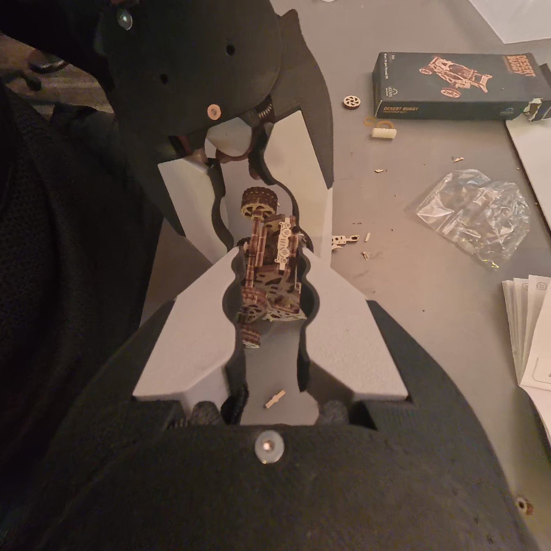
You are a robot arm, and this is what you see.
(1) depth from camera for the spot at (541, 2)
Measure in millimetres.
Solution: 310
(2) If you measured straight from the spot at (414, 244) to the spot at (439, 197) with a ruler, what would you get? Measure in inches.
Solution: 2.3
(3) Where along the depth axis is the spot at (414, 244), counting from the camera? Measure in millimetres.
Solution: 246
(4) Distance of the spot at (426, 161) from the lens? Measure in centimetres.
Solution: 28.4
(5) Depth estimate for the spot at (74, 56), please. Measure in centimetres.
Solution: 17.6
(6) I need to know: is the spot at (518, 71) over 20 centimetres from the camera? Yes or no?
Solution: Yes
